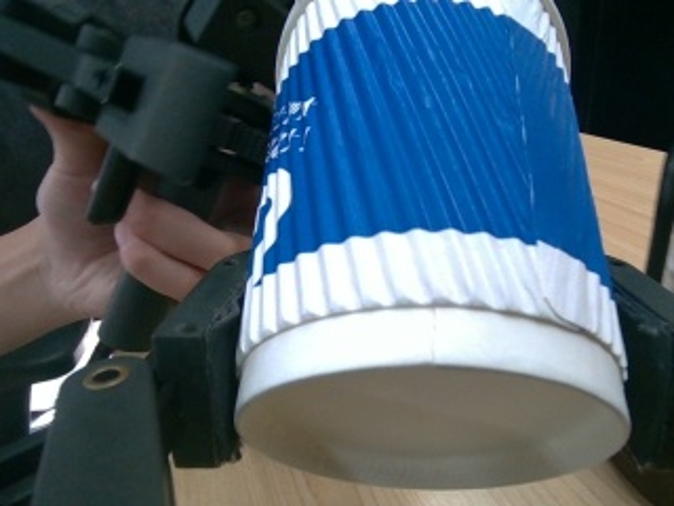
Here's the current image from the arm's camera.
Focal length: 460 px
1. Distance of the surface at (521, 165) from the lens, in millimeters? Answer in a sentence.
Looking through the camera, the surface at (521, 165) is about 63 mm away.
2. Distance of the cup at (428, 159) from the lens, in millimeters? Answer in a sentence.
Looking through the camera, the cup at (428, 159) is about 62 mm away.
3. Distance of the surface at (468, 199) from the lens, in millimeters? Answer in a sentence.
Looking through the camera, the surface at (468, 199) is about 59 mm away.
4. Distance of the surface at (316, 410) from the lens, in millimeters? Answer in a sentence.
Looking through the camera, the surface at (316, 410) is about 63 mm away.
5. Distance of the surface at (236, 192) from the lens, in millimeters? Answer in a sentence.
Looking through the camera, the surface at (236, 192) is about 186 mm away.
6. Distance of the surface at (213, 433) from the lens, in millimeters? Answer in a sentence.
Looking through the camera, the surface at (213, 433) is about 69 mm away.
